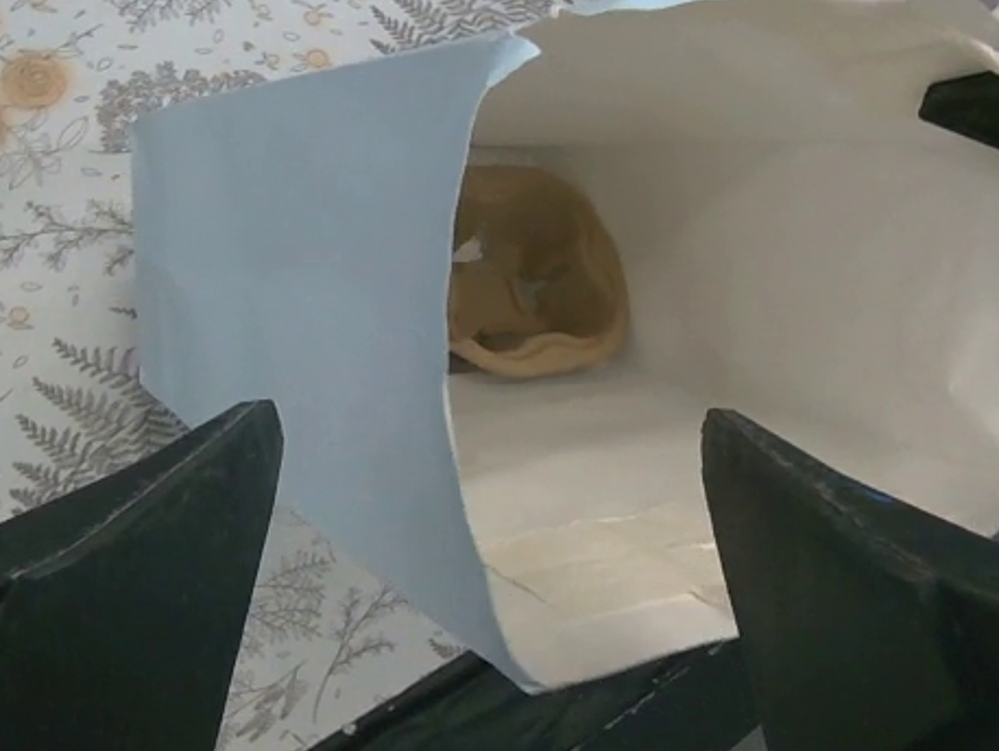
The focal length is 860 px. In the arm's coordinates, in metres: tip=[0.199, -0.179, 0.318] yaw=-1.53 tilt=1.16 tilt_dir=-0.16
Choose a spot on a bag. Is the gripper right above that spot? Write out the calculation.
Bag: pixel (853, 276)
Spot straight below the gripper: (225, 491)
Gap right in the image ≈ 0.173 m
Gap up in the image ≈ 0.071 m
Image right, in the arm's axes = (cos(yaw), sin(yaw)) = (cos(-1.53), sin(-1.53)) = (0.041, -0.999)
Image up, in the arm's axes = (-sin(yaw), cos(yaw)) = (0.999, 0.041)
Move = gap right × image right + gap up × image up = 0.173 × (0.041, -0.999) + 0.071 × (0.999, 0.041) = (0.078, -0.170) m
Goal = tip + move = (0.199, -0.179) + (0.078, -0.170) = (0.277, -0.349) m
Length of the move = √(0.078² + (-0.170)²) = 0.187 m
Lined up (within 0.02 m)? 0.187 ≥ 0.02, so no
